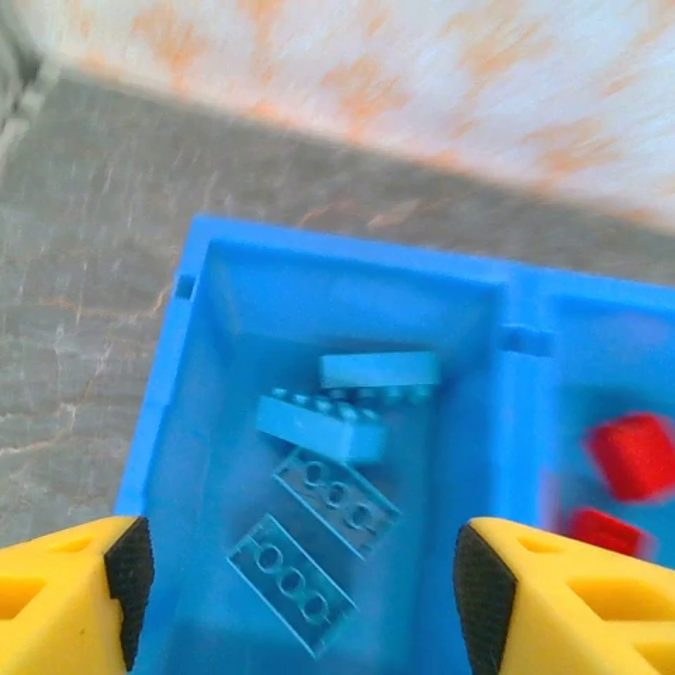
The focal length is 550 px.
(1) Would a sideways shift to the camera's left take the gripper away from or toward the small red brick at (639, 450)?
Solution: Away from.
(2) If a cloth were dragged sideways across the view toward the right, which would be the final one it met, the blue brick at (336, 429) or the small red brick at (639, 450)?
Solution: The small red brick.
